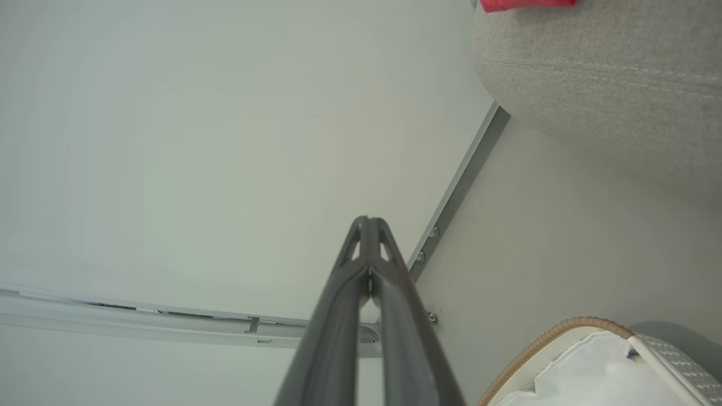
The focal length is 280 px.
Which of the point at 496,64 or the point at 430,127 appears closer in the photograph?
the point at 496,64

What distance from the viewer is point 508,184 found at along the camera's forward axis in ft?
2.078

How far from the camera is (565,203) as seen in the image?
49.7 centimetres

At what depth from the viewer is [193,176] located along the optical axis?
0.606 meters

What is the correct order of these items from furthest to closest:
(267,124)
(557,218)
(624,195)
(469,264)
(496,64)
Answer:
(469,264) > (267,124) > (557,218) > (624,195) > (496,64)

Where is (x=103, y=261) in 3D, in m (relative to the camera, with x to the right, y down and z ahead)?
(-0.648, 0.149, 0.676)

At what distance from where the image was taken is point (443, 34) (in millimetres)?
540

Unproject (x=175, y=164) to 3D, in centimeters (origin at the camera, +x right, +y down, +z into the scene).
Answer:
(-39.5, -8.1, 58.6)

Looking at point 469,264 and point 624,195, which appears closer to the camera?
point 624,195

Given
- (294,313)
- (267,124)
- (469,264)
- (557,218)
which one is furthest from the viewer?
(294,313)

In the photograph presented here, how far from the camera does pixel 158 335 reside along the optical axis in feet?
2.200

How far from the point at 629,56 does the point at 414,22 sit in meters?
0.458

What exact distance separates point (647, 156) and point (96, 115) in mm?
787

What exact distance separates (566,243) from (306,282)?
63.9 centimetres

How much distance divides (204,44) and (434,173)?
1.813 ft

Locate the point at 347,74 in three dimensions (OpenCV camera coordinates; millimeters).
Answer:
(-26, -257, 553)

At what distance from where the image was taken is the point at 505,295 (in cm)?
57.6

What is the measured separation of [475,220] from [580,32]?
581 mm

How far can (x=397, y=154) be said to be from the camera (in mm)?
654

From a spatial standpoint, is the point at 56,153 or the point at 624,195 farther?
the point at 56,153

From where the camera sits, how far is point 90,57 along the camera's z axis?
0.463m

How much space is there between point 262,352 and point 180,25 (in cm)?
75.3

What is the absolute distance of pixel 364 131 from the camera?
617mm
